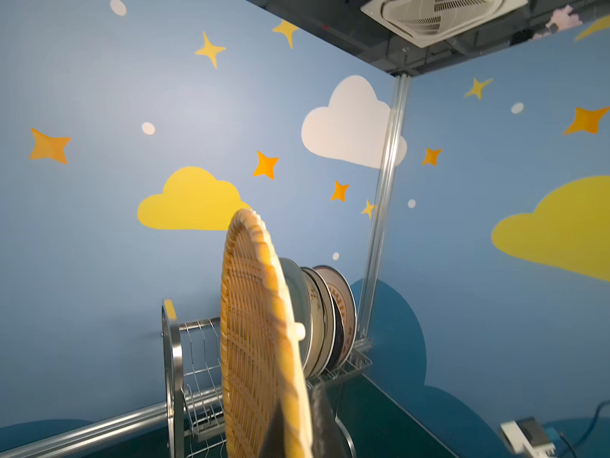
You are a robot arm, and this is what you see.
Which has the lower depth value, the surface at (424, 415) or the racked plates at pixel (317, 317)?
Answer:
The racked plates at pixel (317, 317)
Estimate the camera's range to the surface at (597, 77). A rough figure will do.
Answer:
510 mm
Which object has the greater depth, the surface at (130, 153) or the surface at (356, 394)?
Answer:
The surface at (356, 394)
